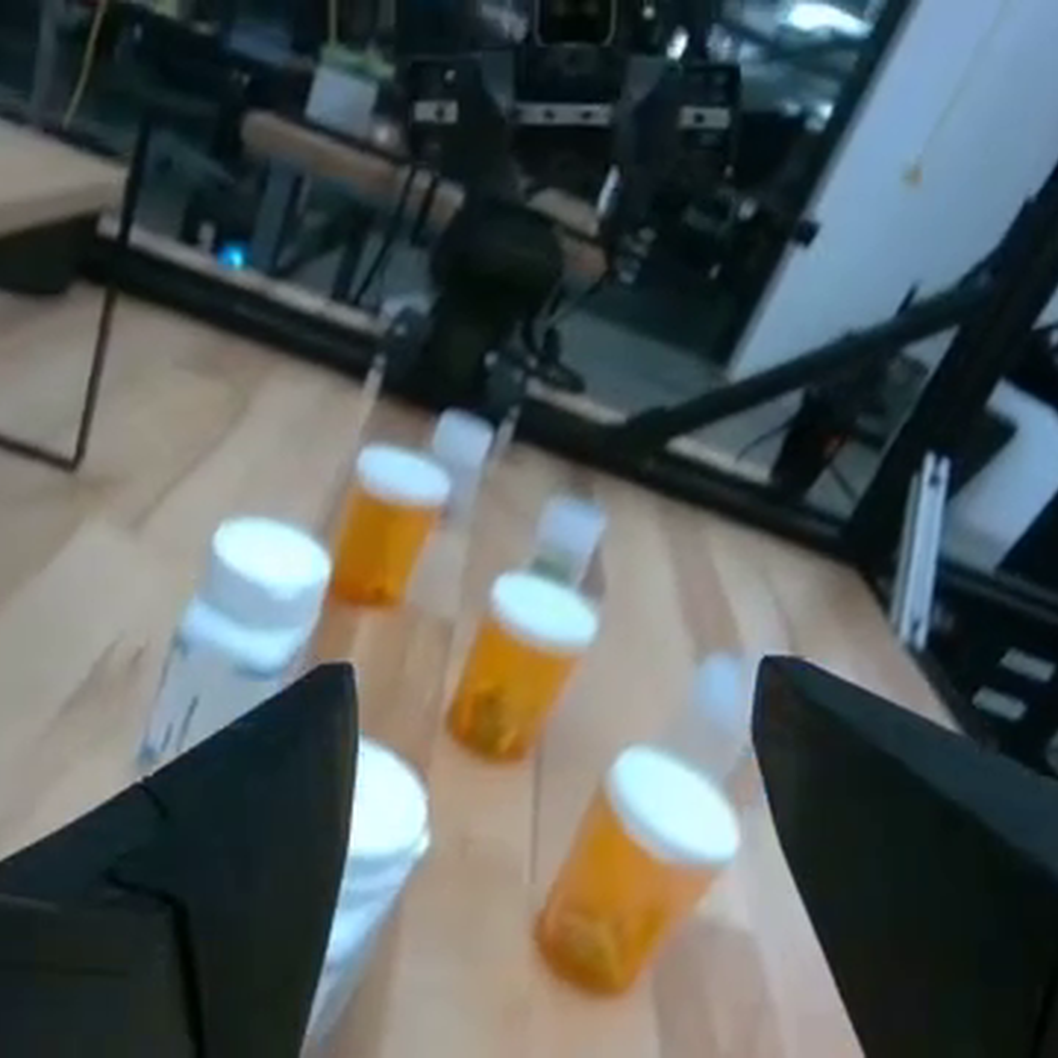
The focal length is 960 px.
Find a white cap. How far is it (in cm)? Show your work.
Position in the image: (671, 806)
Edge pixels: (618, 756), (724, 862)
Span in pixels = √((724 − 618)² + (862 − 756)²) = 150 px
Real span ≈ 4.3 cm
Distance = focal length × real span ÷ span in pixels = 960 × 4.3 ÷ 150 = 27.5 cm
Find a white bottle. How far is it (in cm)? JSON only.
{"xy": [245, 627], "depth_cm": 29.7}
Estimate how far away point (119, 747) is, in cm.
32.3
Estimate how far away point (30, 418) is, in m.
0.503
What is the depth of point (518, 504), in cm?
64.6
